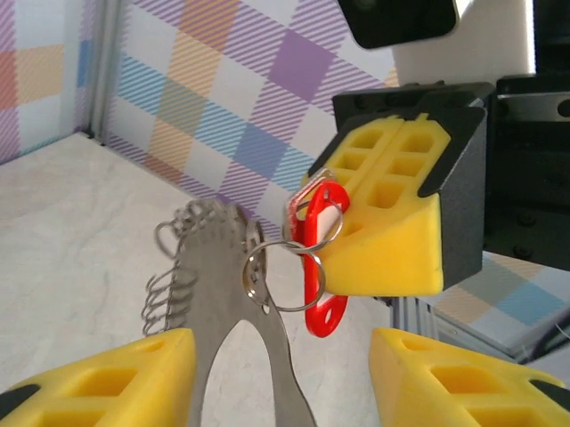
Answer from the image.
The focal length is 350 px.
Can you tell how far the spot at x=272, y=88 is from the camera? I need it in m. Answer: I'd estimate 0.613 m.
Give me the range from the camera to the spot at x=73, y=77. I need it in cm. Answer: Maybe 62.3 cm.
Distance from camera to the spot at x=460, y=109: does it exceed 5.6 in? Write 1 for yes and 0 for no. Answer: 0
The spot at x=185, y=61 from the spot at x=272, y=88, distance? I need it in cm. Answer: It comes to 16.8 cm.
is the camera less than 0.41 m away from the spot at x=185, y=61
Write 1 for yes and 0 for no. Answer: 0
